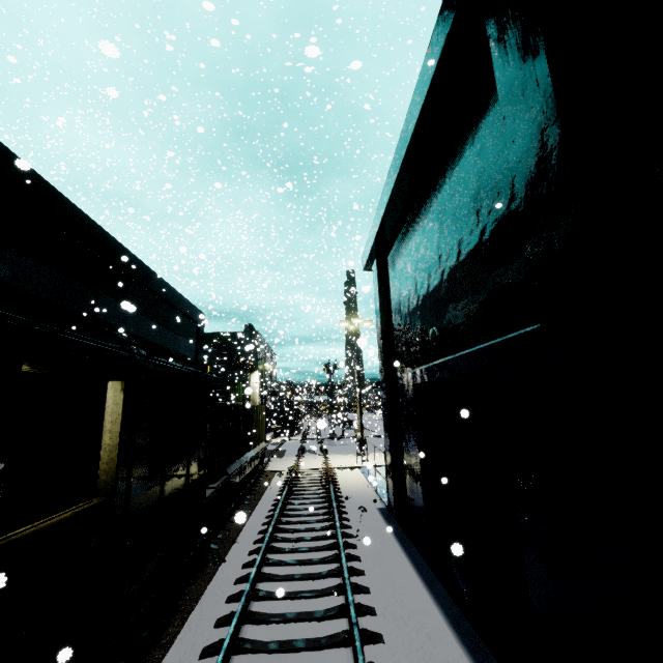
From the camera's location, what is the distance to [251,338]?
48344 millimetres

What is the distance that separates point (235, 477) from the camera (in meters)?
14.0

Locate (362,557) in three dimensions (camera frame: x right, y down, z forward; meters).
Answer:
(0.81, 5.97, 8.74)

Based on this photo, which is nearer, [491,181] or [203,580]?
[491,181]

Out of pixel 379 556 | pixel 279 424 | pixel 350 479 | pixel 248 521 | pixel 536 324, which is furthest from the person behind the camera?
pixel 279 424

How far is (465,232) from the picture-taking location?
694cm

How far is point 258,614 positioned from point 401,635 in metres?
2.65

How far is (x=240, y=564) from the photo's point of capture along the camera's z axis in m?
8.67

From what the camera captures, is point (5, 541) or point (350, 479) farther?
point (350, 479)

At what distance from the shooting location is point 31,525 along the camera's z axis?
22.3 ft

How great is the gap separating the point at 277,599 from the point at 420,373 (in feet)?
21.7

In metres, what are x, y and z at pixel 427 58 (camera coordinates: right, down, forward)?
(1.88, -5.37, 6.52)

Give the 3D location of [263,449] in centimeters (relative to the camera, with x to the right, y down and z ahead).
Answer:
(-429, 743, 2095)

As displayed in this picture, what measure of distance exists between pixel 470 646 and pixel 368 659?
180 centimetres

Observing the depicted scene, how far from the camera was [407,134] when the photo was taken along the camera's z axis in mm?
7926

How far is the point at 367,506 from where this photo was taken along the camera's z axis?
13.5 metres

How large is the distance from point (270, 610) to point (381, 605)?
87.0 inches

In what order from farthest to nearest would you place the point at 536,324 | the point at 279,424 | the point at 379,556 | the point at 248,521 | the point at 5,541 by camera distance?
the point at 279,424 → the point at 248,521 → the point at 379,556 → the point at 5,541 → the point at 536,324

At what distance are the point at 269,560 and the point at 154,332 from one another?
1314 centimetres

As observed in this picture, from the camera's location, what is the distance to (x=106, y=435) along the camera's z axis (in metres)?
9.43

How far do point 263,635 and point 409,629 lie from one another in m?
2.61

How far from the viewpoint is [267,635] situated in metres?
5.85

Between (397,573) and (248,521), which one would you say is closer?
(397,573)
